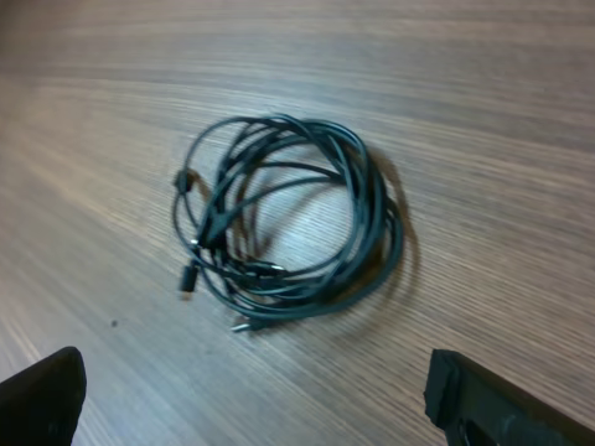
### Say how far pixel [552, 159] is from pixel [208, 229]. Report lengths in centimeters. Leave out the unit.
19

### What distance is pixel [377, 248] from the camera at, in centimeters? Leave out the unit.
23

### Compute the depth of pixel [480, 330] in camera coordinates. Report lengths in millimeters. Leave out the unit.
197

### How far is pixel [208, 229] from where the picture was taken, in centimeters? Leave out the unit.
26

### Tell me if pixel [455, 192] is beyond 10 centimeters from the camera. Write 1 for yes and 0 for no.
1

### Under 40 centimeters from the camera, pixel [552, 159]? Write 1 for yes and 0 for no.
1

